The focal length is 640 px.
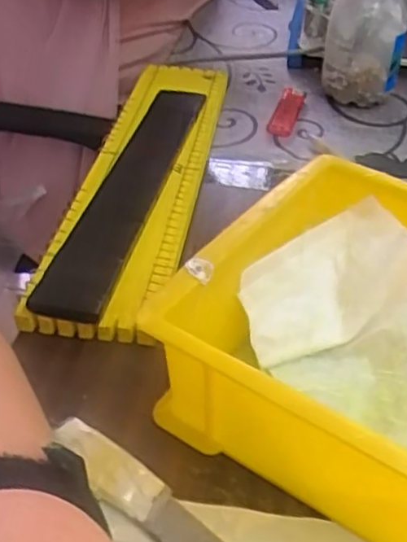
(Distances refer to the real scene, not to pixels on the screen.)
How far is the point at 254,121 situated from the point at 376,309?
0.27 metres

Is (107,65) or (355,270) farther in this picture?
(107,65)

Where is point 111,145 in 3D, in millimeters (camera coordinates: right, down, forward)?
(-71, -98, 500)

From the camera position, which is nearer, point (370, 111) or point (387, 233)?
point (387, 233)

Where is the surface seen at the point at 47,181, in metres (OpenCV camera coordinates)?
(-0.179, -0.103, 0.741)

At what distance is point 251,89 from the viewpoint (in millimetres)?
615

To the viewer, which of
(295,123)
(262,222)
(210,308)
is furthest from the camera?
(295,123)

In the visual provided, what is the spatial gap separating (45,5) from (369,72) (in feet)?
1.16

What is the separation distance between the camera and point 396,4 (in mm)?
534

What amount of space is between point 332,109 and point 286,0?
11.45 inches

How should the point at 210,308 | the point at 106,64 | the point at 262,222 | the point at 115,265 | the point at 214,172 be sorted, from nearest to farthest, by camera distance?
the point at 210,308 < the point at 262,222 < the point at 115,265 < the point at 214,172 < the point at 106,64

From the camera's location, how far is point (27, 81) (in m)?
0.77

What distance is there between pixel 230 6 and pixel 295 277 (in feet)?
1.85

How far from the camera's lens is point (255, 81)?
620mm

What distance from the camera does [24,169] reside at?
745mm

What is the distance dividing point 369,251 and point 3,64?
22.86 inches

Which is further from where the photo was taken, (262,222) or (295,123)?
(295,123)

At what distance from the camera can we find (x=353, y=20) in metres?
0.53

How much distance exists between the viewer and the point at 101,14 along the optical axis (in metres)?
0.67

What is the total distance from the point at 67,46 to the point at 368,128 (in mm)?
353

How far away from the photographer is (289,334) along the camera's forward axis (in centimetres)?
34.5

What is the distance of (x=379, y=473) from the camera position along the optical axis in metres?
0.23

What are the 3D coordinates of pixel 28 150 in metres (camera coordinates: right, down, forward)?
(-0.196, -0.136, 0.727)
